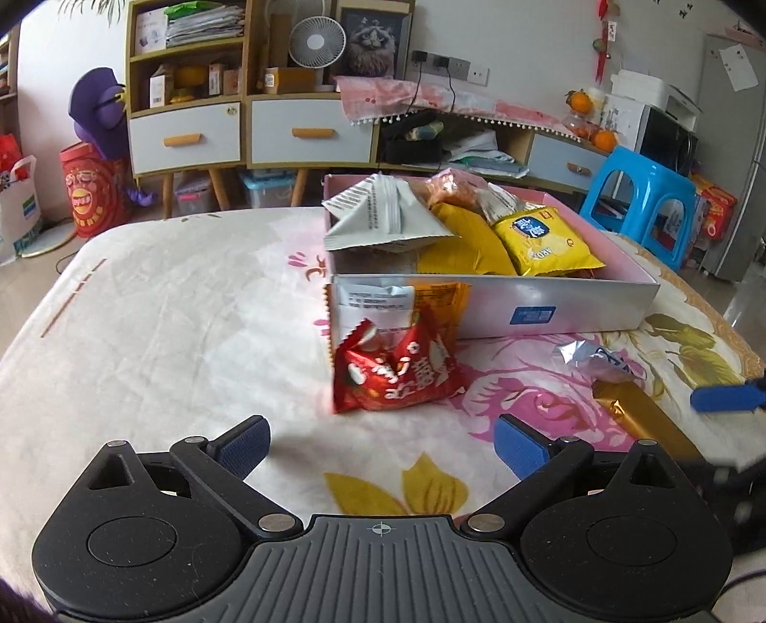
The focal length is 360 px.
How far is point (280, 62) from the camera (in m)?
0.837
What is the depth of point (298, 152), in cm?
94.2
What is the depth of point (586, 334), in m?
0.237
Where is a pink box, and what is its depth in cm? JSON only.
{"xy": [613, 301], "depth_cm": 22.0}
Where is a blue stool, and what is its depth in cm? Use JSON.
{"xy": [658, 184], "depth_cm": 78.4}
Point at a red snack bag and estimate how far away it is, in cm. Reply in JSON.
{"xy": [373, 379], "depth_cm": 16.1}
